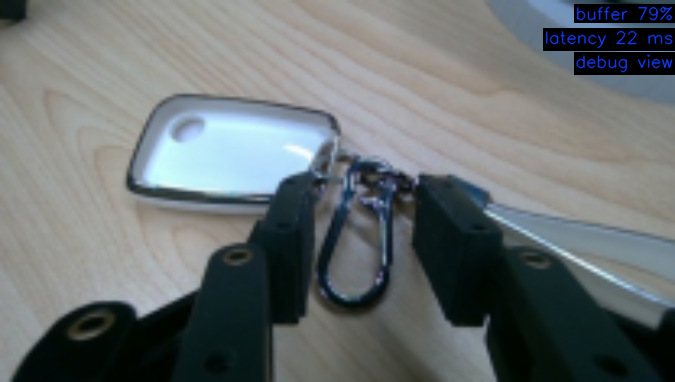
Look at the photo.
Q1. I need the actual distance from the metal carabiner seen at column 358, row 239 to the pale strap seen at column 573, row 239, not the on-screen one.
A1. ~0.066 m

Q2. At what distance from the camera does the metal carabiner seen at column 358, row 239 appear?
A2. ~0.109 m

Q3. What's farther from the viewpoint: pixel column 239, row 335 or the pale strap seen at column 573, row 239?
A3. the pale strap seen at column 573, row 239

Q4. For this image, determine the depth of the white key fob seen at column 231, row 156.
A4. ~0.118 m

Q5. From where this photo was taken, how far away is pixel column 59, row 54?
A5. ~0.161 m

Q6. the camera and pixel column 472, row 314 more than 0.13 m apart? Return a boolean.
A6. false

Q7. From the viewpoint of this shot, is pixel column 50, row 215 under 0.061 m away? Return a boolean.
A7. false

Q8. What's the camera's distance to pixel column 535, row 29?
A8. ~0.146 m

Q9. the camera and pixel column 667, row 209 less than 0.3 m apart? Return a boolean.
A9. true

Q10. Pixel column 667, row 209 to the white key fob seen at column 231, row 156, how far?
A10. ~0.146 m

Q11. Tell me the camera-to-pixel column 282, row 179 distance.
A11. ~0.100 m

